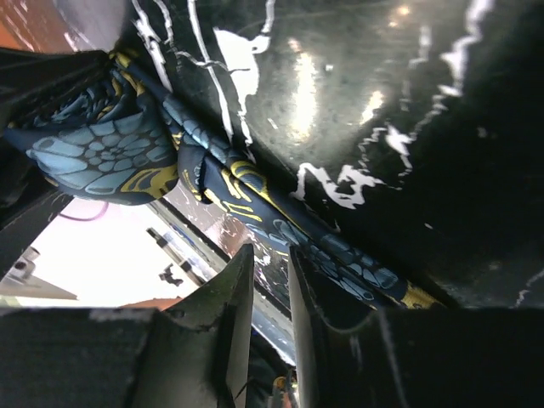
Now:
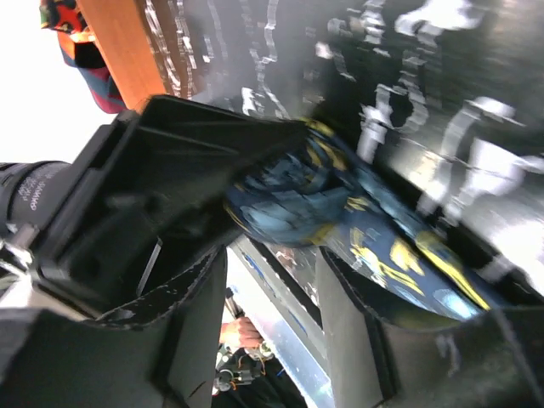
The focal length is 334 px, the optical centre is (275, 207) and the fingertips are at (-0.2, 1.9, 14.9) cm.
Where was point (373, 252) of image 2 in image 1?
[214, 193]
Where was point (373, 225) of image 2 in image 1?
[196, 164]
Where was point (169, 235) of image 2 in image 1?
out of view
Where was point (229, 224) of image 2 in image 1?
[46, 185]
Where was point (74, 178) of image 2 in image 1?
out of view
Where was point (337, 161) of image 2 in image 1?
[139, 91]
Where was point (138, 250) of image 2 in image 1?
out of view
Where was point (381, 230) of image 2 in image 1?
[206, 166]
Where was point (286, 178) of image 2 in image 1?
[80, 113]
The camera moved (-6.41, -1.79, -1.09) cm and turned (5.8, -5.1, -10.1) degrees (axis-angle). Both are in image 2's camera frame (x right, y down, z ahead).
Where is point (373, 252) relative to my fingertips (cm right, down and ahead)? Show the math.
Same point in image 1: (214, 193)
Lens distortion: small
Corrected for the turn = (214, 193) rotated by (-5.8, 5.1, 10.1) degrees = (245, 219)
Parallax in x = 245 - 373 = -128 px
Pixels from centre = 245 - 275 = -30 px
Depth = (focal length · move right - pixels from centre · move ahead) / parallax = (334 · (-6.41) - (-30) · (-1.09)) / (-128) = (-2140.94 - 32.7) / (-128) = -2173.64 / (-128) = 17.0 cm
Right of the camera = (x - centre x) · depth / focal length = (373 - 275) · 17.0 / 334 = 5.0 cm
Down from the camera = (y - centre y) · depth / focal length = (252 - 207) · 17.0 / 334 = 2.3 cm
Offset = (right, down, depth) - fingertips = (5.0, 2.3, 17.0) - (-0.2, 1.9, 14.9) = (5.2, 0.4, 2.1) cm
Between the fingers? no
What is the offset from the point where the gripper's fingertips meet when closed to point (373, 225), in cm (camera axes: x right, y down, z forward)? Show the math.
Same point in image 1: (196, 164)
Lens distortion: small
Corrected for the turn = (196, 164) rotated by (-5.8, 5.1, 10.1) degrees = (233, 188)
Parallax in x = 233 - 373 = -140 px
Pixels from centre = 233 - 275 = -42 px
Depth = (focal length · move right - pixels from centre · move ahead) / parallax = (334 · (-6.41) - (-42) · (-1.09)) / (-140) = (-2140.94 - 45.78) / (-140) = -2186.72 / (-140) = 15.6 cm
Right of the camera = (x - centre x) · depth / focal length = (373 - 275) · 15.6 / 334 = 4.6 cm
Down from the camera = (y - centre y) · depth / focal length = (225 - 207) · 15.6 / 334 = 0.8 cm
Offset = (right, down, depth) - fingertips = (4.6, 0.8, 15.6) - (-0.2, 1.9, 14.9) = (4.8, -1.1, 0.7) cm
Between the fingers? maybe
